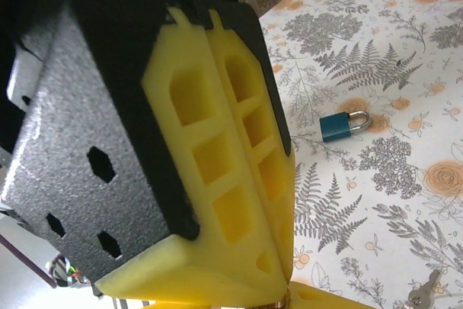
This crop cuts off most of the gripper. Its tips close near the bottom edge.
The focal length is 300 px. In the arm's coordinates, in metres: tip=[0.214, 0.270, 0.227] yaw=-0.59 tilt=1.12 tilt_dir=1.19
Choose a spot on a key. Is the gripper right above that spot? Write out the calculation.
Key: at (420, 299)
Where the gripper would land: (249, 296)
Offset right in the picture ~ 0.070 m
Offset up in the picture ~ 0.042 m
Picture right, in the arm's axes = (cos(yaw), sin(yaw)) = (cos(-0.59), sin(-0.59)) = (0.831, -0.556)
Picture up, in the arm's axes = (-sin(yaw), cos(yaw)) = (0.556, 0.831)
Move = offset right * picture right + offset up * picture up = 0.070 * (0.831, -0.556) + 0.042 * (0.556, 0.831) = (0.082, -0.004) m
New position = tip + move = (0.214, 0.270) + (0.082, -0.004) = (0.296, 0.266) m
Distance to move = sqrt(0.082**2 + (-0.004)**2) = 0.082 m
Lined up (within 0.02 m)? 0.082 >= 0.02, so no
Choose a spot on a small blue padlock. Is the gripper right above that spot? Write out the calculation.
Small blue padlock: at (336, 127)
Where the gripper would land: (249, 296)
Offset right in the picture ~ 0.042 m
Offset up in the picture ~ 0.248 m
Picture right, in the arm's axes = (cos(yaw), sin(yaw)) = (cos(-0.59), sin(-0.59)) = (0.831, -0.556)
Picture up, in the arm's axes = (-sin(yaw), cos(yaw)) = (0.556, 0.831)
Move = offset right * picture right + offset up * picture up = 0.042 * (0.831, -0.556) + 0.248 * (0.556, 0.831) = (0.173, 0.183) m
New position = tip + move = (0.214, 0.270) + (0.173, 0.183) = (0.387, 0.453) m
Distance to move = sqrt(0.173**2 + 0.183**2) = 0.252 m
Lined up (within 0.02 m)? 0.252 >= 0.02, so no
